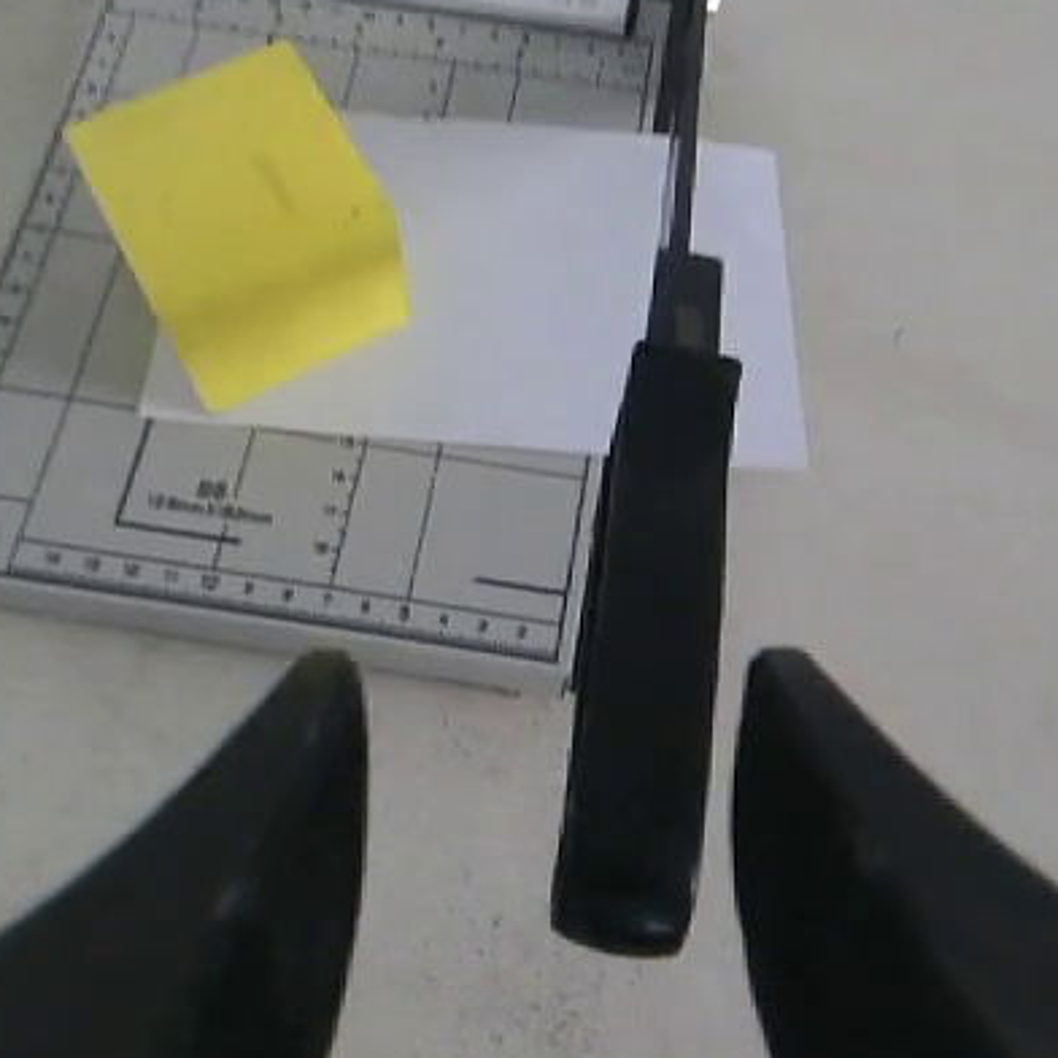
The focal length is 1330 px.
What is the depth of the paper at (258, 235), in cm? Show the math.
Physical span ≈ 8.1 cm
Endpoints: (184, 78), (319, 363)
Span in pixels = √((319 - 184)² + (363 - 78)²) = 315 px
Depth = focal length × physical span / span in pixels = 1330 × 8.1 / 315 = 34.2 cm
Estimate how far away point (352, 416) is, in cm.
36.0
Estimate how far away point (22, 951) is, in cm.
7.1
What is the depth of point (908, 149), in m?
0.448
